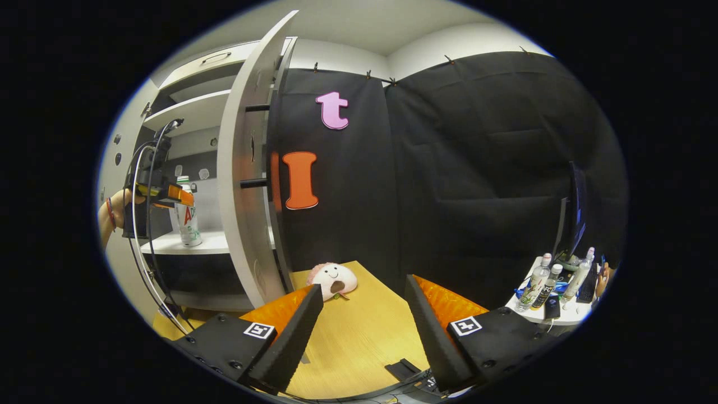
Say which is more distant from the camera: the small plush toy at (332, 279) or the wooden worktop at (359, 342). The small plush toy.
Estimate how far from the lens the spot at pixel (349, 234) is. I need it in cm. 105.2 centimeters.
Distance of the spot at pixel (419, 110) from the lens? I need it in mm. 956 millimeters.
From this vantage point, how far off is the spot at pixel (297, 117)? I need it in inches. 33.7 inches.
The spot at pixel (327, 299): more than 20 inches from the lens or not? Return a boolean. True
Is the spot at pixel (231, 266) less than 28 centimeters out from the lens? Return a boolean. False
